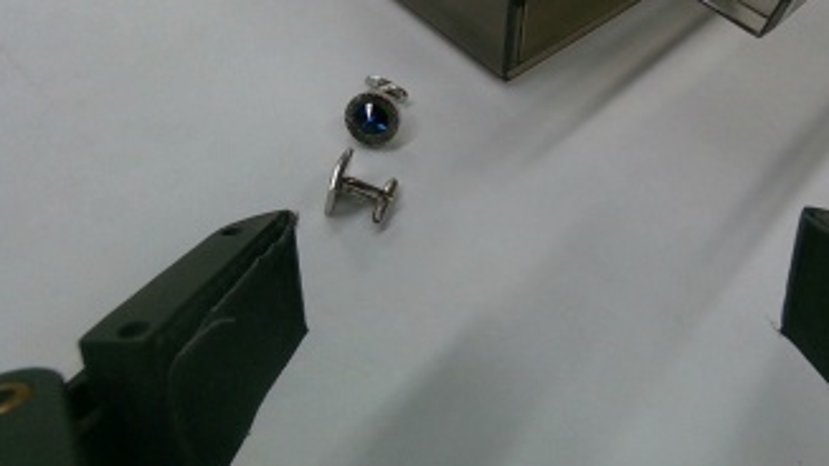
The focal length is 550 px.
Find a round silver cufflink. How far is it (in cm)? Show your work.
Location: (371, 115)
Endpoints: (351, 100), (398, 123)
Span in the image = sqrt((398 - 351)**2 + (123 - 100)**2) = 52 px
True span ~ 1.7 cm
Distance = focal length * true span / span in the image = 550 * 1.7 / 52 = 18.0 cm
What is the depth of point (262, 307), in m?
0.082
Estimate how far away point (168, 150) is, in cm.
18.2
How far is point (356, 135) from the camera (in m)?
0.183
